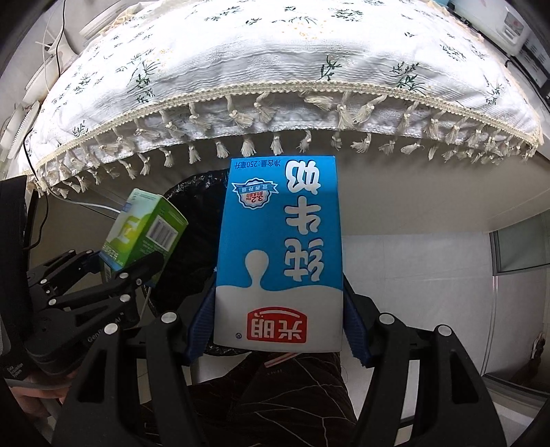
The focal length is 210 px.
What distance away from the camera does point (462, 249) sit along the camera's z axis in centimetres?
82.2

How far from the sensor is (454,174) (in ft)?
0.895

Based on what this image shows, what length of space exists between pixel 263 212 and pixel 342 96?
110 millimetres

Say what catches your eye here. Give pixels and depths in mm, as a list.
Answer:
- blue milk carton [282, 248]: 103 mm
- green box [144, 230]: 145 mm

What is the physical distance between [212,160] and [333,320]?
10.49 inches

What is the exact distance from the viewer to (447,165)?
9.89 inches

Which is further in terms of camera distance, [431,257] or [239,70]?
[431,257]

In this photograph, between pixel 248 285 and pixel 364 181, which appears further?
pixel 364 181

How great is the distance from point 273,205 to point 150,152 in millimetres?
177

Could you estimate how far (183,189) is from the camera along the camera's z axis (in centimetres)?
31.3

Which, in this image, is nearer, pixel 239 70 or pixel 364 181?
pixel 239 70

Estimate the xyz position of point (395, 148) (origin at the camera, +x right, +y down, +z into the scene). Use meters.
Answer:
(0.133, -0.087, 0.208)

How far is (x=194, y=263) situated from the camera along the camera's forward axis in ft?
1.415

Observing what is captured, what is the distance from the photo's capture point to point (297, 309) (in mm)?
92

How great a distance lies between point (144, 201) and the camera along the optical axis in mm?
153

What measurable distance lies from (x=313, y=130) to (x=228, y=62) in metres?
0.102

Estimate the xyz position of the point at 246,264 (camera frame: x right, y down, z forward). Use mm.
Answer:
(-16, 20, 101)

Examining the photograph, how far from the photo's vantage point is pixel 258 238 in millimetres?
105
